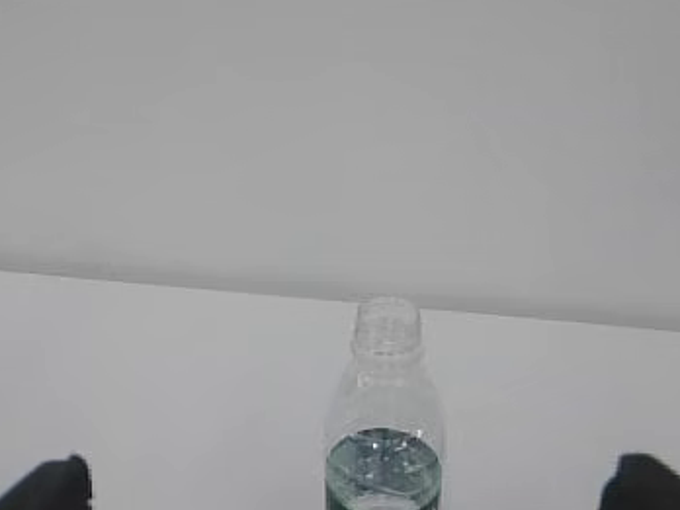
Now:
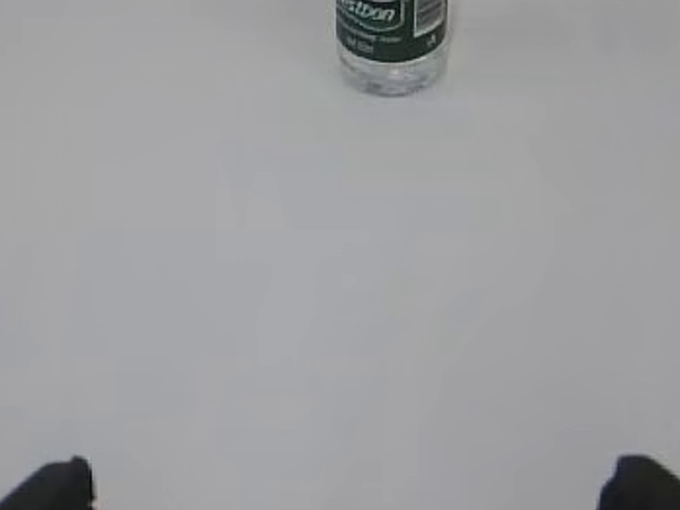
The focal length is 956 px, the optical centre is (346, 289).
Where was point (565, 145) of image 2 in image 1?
out of view
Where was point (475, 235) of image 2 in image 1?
out of view
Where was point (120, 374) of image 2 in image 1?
out of view
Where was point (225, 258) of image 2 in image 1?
out of view
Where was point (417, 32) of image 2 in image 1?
out of view
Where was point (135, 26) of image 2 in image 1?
out of view
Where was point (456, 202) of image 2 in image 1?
out of view
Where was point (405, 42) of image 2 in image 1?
out of view
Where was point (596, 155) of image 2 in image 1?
out of view
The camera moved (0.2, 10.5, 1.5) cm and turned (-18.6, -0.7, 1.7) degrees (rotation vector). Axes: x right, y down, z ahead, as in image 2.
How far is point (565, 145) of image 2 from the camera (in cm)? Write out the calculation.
Same point in image 1: out of view, so can't triangulate
Estimated depth ≈ 48.1 cm
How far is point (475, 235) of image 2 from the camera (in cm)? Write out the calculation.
Same point in image 1: out of view, so can't triangulate
Estimated depth ≈ 44.7 cm
